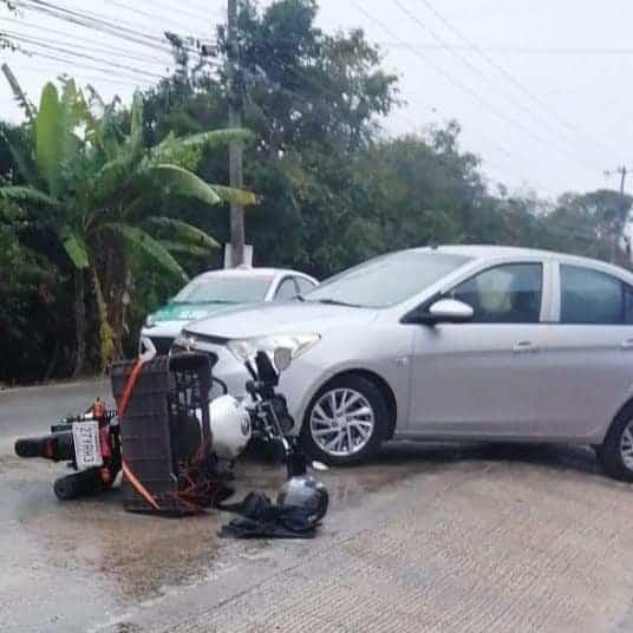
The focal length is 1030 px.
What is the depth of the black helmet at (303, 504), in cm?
570.7
